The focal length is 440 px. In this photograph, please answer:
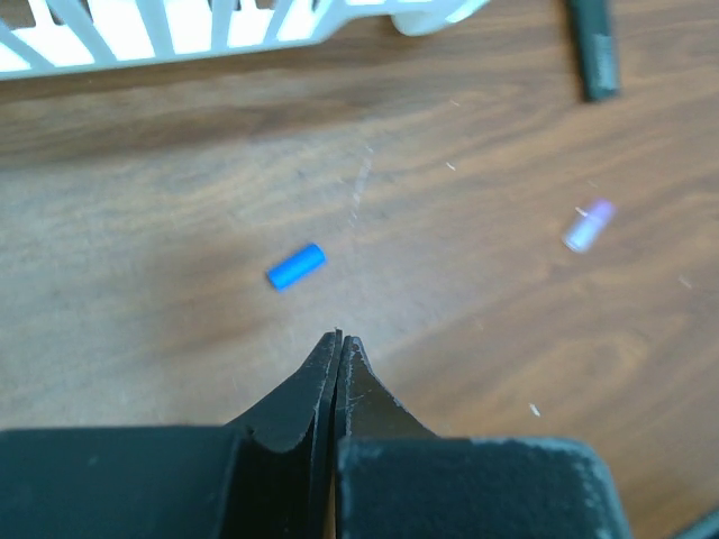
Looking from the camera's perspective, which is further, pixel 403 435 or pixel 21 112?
pixel 21 112

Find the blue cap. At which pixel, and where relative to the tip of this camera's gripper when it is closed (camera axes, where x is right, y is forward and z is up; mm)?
[294, 266], offset (-29, 79, 28)

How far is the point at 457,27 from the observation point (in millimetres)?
257

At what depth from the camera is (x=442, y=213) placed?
263 millimetres

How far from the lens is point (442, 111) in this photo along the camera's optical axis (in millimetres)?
258

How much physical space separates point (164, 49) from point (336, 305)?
145 millimetres

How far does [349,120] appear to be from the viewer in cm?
24.0

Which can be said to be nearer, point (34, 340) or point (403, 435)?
point (403, 435)

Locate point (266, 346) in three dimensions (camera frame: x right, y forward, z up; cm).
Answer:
(-5.4, 23.5, -3.9)

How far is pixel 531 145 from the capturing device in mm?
281

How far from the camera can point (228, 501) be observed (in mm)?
35

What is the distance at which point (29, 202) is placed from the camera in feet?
0.639

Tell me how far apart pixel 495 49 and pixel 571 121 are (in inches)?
2.81

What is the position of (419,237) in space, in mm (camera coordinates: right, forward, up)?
(31, 260, 21)

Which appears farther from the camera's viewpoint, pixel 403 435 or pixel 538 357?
pixel 538 357

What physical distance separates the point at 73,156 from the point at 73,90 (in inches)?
1.17

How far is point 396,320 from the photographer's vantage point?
0.850 ft

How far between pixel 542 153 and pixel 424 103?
89mm
